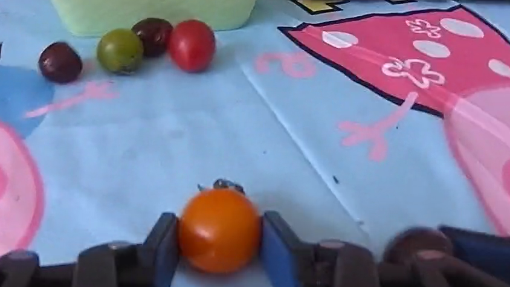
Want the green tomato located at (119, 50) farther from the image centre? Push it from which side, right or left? right
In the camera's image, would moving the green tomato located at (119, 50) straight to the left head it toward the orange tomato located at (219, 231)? no
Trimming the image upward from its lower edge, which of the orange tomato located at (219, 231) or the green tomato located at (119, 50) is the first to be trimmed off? the orange tomato
